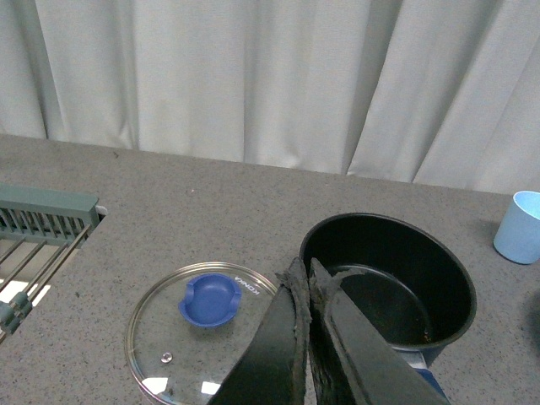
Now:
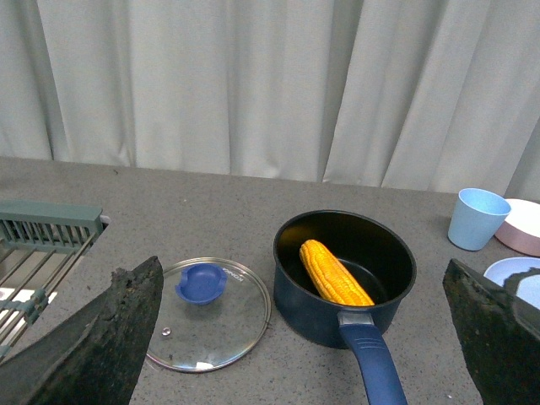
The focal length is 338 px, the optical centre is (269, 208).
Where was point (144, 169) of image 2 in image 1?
[148, 152]
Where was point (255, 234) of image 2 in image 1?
[272, 234]
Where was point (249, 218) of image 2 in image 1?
[265, 214]
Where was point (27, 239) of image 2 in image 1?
[14, 228]
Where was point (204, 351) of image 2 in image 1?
[212, 383]
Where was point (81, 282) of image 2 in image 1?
[69, 287]
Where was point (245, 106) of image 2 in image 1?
[264, 85]
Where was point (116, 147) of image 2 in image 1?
[116, 127]
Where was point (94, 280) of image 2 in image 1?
[84, 285]
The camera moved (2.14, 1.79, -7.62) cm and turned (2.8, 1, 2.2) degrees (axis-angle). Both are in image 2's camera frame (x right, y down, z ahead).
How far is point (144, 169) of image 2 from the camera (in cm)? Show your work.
Match in image 1: (148, 152)
Lens distortion: small
Corrected for the turn = (148, 152) rotated by (-2.8, -1, -2.2) degrees = (140, 173)
Shift in x = 140 − 144 = -4 px, too small to triangulate
Depth by eye ≈ 72.4 cm
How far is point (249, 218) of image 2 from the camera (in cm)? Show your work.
Match in image 1: (265, 214)
Lens distortion: small
Corrected for the turn = (265, 214) rotated by (-2.8, -1, -2.2) degrees = (260, 231)
Shift in y = 231 − 218 = 13 px
Pixels from centre = 231 − 208 = 23 px
Depth = (focal length × move down − pixels from centre × move ahead) ÷ shift = (338 × 1.79 − 23 × (-7.62)) ÷ 13 = (605.02 − (-175.26)) ÷ 13 = 780.28 ÷ 13 = 60.0 cm
